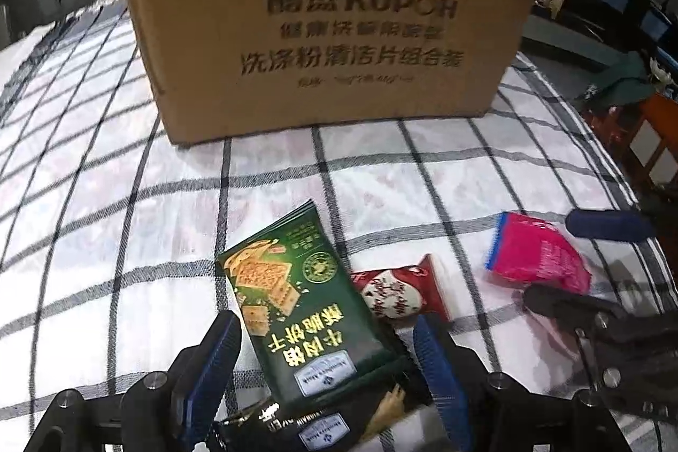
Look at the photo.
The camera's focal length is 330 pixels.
With the gripper opened to 1 inch, will the green cracker packet near (317, 338) fit between the fingers?

no

Which is the far one, the dark packet near (261, 447) or the cardboard box near (278, 7)?

It's the cardboard box.

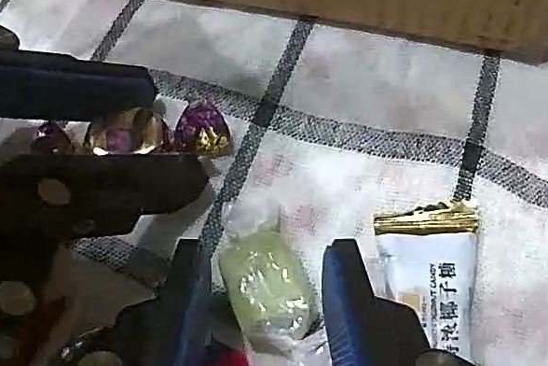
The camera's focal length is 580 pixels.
With the gripper opened to 2 inches, will the pale green candy near (269, 291) fit between the fingers?

yes

